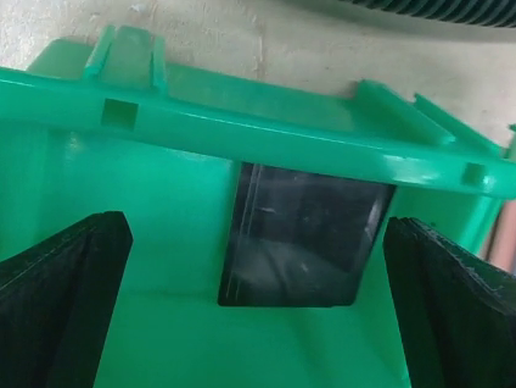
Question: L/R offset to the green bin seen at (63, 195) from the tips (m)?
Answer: Roughly 0.074 meters to the left.

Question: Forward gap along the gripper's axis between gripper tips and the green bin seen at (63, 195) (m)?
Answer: Something like 0.034 meters.

